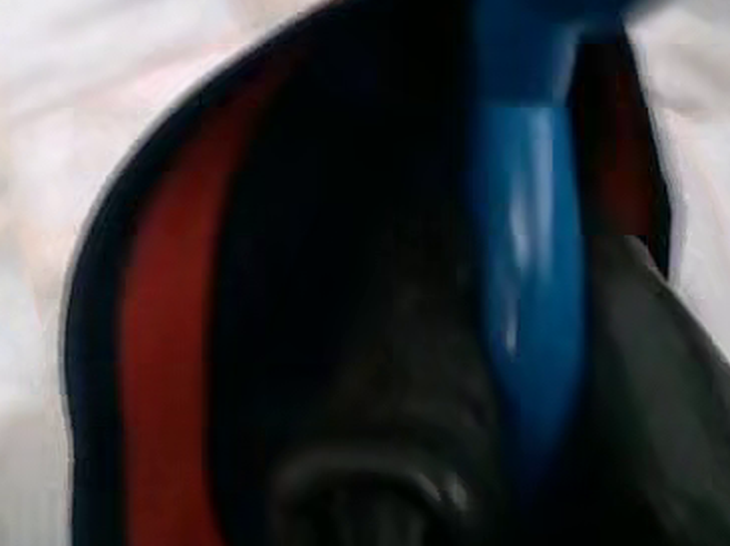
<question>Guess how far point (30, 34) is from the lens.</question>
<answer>36 in</answer>
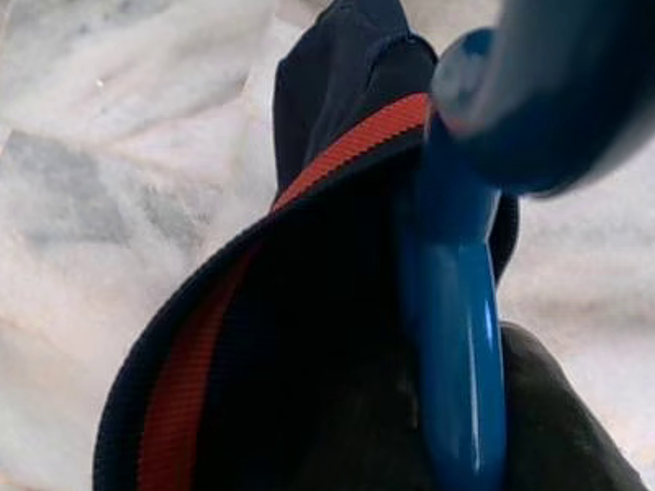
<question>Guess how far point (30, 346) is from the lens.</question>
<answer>28 in</answer>
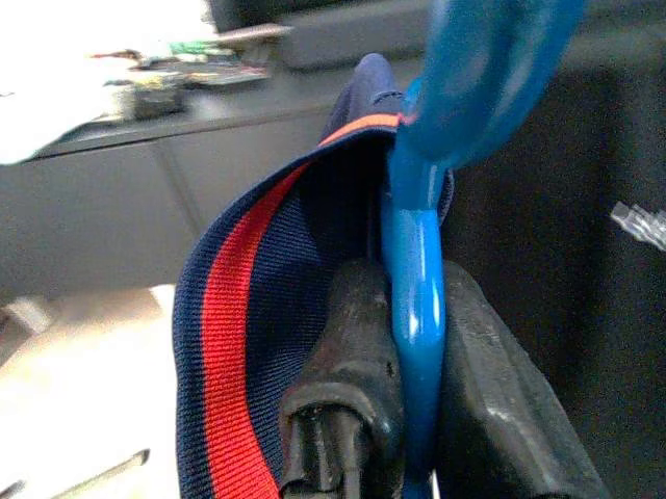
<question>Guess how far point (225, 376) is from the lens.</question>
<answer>4 in</answer>
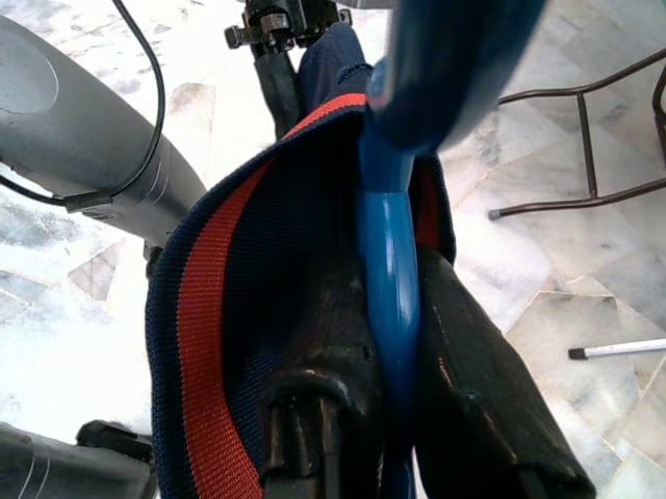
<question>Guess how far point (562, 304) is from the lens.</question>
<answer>40 in</answer>
